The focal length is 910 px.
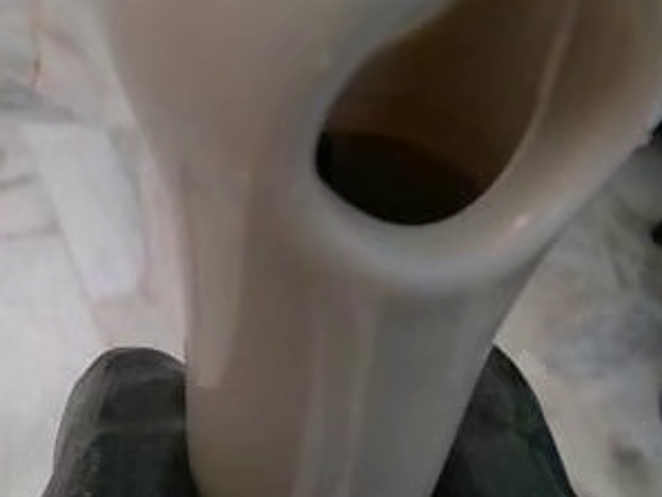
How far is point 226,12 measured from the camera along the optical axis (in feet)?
0.204

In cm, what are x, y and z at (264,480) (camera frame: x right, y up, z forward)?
(-0.5, -1.7, 6.7)

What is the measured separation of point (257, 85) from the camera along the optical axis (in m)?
0.064

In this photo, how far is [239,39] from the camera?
0.063 m

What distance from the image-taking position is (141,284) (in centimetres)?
120.3

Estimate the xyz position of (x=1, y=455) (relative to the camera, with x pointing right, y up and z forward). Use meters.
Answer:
(-0.354, -0.222, 0.931)

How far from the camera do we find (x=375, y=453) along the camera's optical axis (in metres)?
0.065

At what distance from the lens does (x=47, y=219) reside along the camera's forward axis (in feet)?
4.000

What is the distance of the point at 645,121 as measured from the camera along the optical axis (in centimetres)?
7.1

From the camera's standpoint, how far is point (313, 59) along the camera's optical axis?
63mm

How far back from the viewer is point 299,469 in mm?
65

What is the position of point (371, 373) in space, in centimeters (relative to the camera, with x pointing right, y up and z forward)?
(0.3, -0.8, 6.1)
